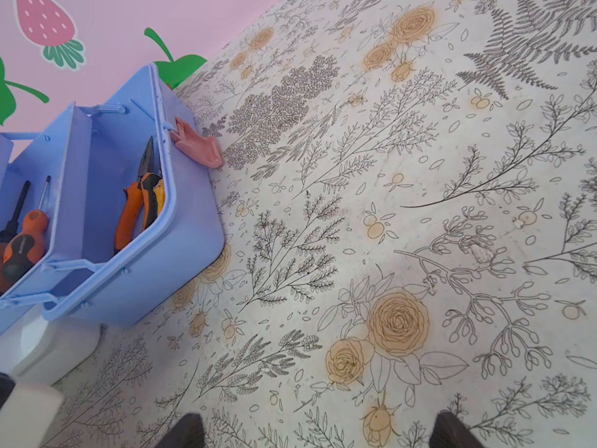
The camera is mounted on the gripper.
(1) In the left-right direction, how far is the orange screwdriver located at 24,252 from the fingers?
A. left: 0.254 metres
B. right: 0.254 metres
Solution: A
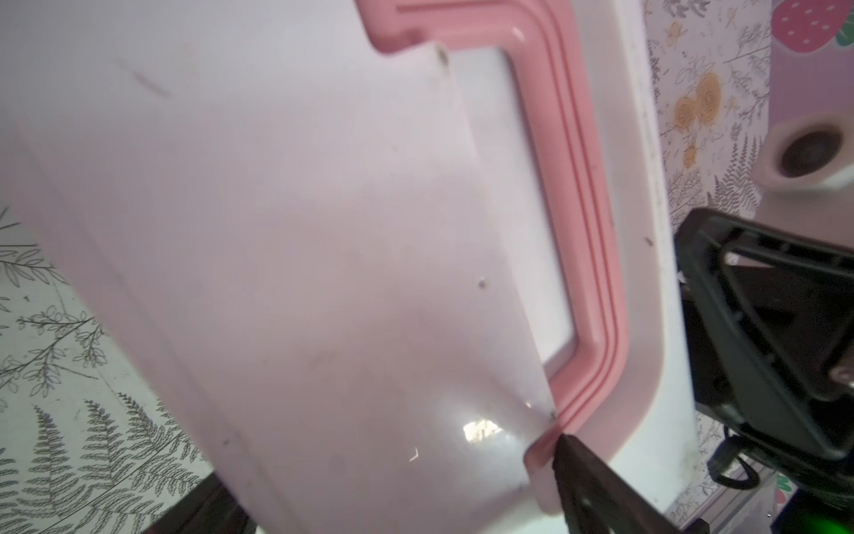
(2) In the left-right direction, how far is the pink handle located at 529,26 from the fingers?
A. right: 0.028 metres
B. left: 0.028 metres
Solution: A
